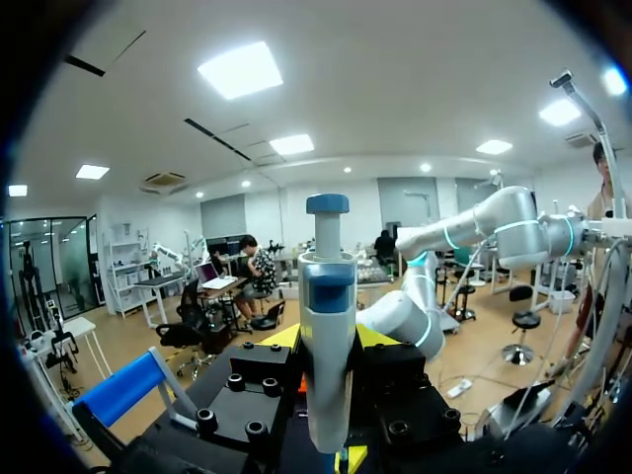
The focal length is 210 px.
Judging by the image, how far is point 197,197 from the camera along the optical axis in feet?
15.773

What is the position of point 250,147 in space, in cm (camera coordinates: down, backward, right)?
(-154.4, -282.9, -117.8)

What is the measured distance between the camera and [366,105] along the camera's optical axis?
1.985 meters

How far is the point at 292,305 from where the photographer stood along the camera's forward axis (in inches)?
137.49

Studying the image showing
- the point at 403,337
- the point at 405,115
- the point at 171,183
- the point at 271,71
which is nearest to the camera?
the point at 403,337

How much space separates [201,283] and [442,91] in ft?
11.139

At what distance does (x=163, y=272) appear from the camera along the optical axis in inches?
108.06

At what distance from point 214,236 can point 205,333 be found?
4.551 m

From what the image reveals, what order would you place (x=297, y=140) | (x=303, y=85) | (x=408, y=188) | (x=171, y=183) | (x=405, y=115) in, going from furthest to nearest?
(x=408, y=188) → (x=171, y=183) → (x=297, y=140) → (x=405, y=115) → (x=303, y=85)

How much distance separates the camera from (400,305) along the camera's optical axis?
357mm

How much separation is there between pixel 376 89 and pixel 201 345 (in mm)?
3492

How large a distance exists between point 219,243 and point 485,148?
6796 mm

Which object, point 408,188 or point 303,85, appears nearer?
point 303,85

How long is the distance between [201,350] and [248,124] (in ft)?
9.078

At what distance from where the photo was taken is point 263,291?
8.681ft

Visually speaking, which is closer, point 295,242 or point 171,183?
point 171,183

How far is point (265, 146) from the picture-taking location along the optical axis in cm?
290.7

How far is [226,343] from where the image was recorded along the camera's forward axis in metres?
2.181

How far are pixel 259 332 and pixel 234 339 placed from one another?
1.177ft

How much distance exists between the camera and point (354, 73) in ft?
4.630

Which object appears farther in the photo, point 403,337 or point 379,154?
point 379,154

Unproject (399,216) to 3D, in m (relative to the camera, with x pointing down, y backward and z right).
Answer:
(-0.796, -5.179, 1.886)

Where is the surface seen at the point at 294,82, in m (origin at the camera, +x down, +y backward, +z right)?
(-1.534, -1.488, -0.296)
